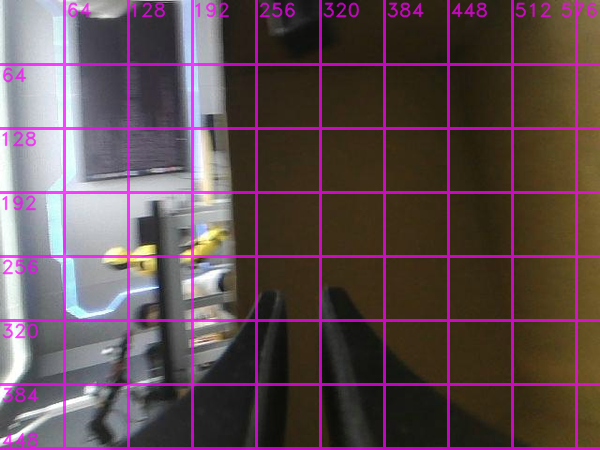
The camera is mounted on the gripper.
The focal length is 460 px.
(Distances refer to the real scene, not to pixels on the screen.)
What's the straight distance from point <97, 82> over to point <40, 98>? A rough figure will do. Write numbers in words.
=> Forty-nine centimetres
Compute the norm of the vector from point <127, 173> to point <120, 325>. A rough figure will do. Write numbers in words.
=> One hundred fifty-four centimetres
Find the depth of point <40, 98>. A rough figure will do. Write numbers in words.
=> Four hundred sixteen centimetres
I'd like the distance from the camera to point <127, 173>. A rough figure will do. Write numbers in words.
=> Four hundred fifty-six centimetres
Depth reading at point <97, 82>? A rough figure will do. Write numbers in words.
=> Four hundred thirty-two centimetres
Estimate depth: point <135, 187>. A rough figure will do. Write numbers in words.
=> Four hundred sixty centimetres
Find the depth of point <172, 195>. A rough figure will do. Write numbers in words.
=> Four hundred seventy-three centimetres
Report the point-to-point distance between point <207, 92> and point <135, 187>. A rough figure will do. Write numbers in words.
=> One hundred twenty centimetres
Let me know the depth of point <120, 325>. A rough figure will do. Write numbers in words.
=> Four hundred seventy-two centimetres
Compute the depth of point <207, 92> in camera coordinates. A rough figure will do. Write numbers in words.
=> Four hundred seventy centimetres
